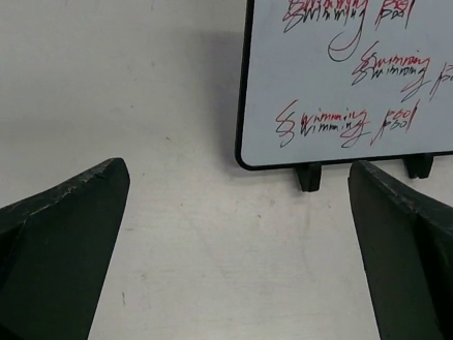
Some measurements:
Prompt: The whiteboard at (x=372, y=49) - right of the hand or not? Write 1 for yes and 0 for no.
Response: 1

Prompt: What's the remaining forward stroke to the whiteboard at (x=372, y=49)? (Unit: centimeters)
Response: 22.6 centimeters.

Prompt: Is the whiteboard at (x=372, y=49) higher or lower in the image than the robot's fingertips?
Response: Higher.

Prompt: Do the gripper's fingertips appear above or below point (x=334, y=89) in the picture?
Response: Below.

